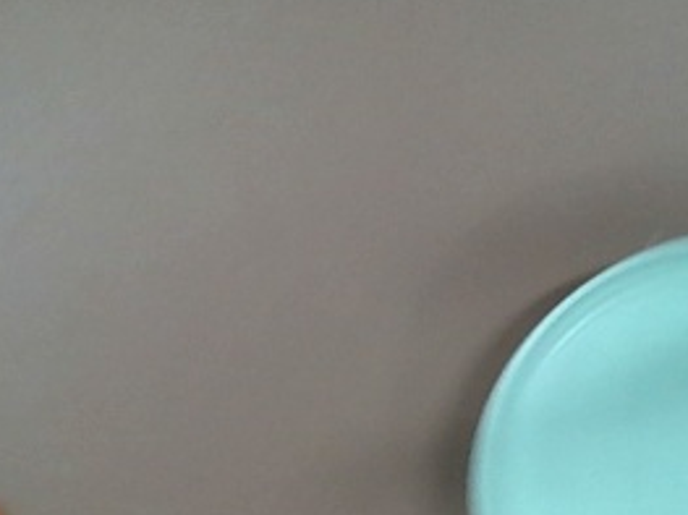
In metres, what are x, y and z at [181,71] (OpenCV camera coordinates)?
(-0.063, -0.071, 0.410)

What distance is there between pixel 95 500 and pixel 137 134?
0.154m

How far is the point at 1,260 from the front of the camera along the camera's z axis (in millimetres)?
415

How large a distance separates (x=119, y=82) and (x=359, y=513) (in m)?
0.202

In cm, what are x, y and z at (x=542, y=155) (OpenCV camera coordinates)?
(8.0, -4.0, 41.5)

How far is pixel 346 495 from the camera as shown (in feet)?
1.401

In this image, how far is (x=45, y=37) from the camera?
40.7cm

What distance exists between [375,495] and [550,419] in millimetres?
81

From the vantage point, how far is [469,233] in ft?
1.369

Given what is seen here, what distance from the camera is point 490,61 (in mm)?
411

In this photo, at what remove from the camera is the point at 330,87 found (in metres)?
0.411

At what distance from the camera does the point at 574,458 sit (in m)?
0.423

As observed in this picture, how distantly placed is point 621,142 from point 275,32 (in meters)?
0.144

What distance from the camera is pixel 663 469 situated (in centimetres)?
42.5

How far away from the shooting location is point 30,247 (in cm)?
41.5

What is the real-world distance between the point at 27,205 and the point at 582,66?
22.7 centimetres

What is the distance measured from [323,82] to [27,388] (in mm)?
174

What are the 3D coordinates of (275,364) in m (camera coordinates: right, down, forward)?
(-0.028, 0.045, 0.421)
